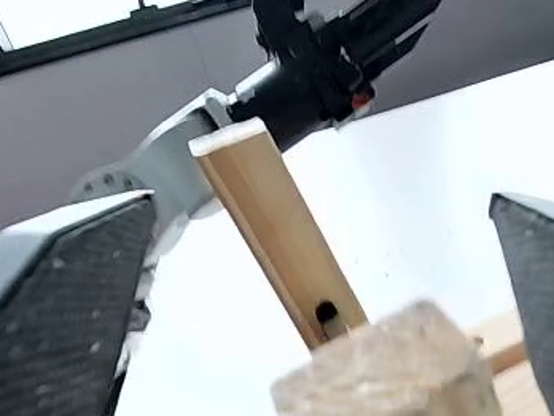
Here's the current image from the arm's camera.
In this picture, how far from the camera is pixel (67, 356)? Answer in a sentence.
The depth is 8.1 centimeters.
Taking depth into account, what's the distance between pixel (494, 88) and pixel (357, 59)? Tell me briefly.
Just about 66.5 centimeters.
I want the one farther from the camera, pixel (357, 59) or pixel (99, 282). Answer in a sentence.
I think pixel (357, 59).
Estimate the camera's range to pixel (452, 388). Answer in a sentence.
It's about 10.7 centimeters away.
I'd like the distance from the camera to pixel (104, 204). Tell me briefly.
Approximately 9.5 centimeters.
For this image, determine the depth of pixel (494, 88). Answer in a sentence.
That's 80.8 centimeters.
